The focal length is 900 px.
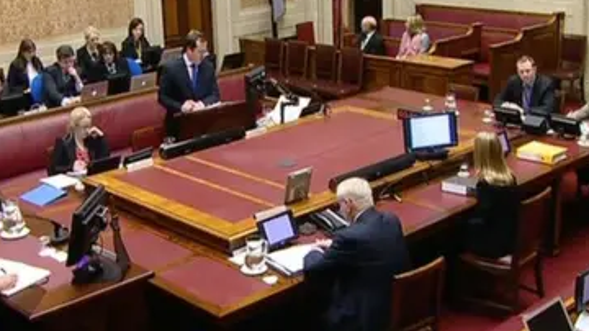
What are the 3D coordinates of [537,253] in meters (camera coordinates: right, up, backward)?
(1.57, -0.56, -5.89)

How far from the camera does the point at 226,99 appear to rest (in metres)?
9.72

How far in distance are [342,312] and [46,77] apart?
199 inches

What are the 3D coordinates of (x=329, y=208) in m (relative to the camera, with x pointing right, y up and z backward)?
(0.22, -0.27, -5.65)

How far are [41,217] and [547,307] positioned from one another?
3.22m

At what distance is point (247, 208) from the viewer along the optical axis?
5.61 meters

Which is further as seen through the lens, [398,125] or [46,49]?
[46,49]

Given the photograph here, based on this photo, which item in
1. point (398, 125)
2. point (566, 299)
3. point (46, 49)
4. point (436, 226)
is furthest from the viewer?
point (46, 49)

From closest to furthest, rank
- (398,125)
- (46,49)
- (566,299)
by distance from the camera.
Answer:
(566,299) < (398,125) < (46,49)

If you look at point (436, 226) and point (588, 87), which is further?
point (588, 87)

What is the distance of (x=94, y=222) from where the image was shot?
4212 millimetres

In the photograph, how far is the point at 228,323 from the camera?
14.6ft

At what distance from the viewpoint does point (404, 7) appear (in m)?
13.3

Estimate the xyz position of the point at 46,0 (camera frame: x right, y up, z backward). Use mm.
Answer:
(-3000, 1989, -10666)

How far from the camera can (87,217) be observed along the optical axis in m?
4.11

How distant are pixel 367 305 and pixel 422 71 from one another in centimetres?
571

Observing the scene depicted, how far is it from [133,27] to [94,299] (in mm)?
7017

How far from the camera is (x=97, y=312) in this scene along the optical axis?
13.5ft

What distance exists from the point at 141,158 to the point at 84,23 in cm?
513

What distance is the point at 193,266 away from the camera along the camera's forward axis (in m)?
5.04

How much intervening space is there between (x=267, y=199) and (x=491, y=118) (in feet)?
8.82

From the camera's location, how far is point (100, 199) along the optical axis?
4.29 m
